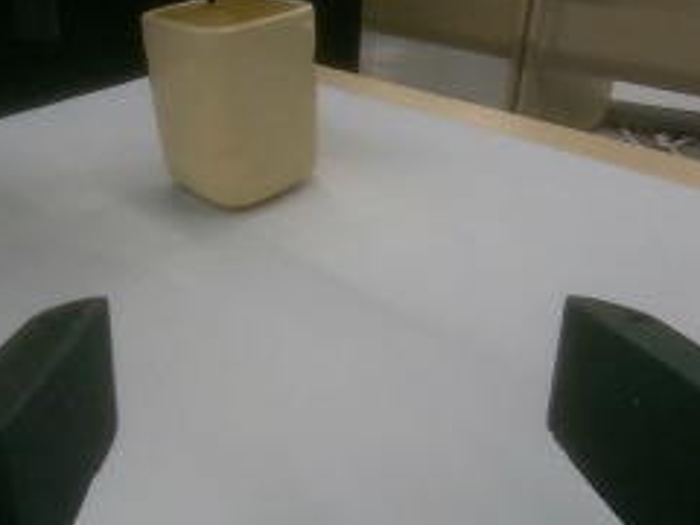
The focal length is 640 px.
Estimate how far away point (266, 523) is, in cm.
21.7
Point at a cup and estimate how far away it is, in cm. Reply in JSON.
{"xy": [231, 48], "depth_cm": 33.9}
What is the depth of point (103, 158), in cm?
47.7
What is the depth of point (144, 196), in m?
0.42
